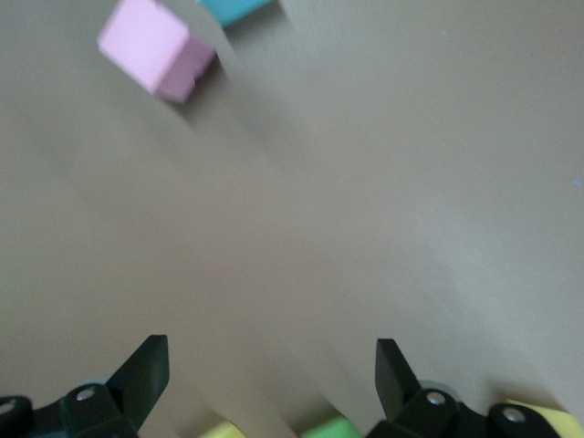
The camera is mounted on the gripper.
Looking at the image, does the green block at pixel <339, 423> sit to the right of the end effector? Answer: Yep.
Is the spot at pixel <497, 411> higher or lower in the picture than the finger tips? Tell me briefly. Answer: The spot at pixel <497, 411> is lower in the picture.
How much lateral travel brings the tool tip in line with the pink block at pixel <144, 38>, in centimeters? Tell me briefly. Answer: Looks like 12 cm left.
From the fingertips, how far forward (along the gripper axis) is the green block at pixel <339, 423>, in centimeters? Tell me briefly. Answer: 23 cm forward.
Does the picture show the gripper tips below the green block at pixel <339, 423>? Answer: Nope.
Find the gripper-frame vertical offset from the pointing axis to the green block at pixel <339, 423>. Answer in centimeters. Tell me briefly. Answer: The gripper should go 19 cm down.
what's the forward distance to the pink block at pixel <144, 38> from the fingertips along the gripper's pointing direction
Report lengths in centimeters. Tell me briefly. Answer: Looks like 15 cm.
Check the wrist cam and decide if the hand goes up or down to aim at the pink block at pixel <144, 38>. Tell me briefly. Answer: I'd say up.
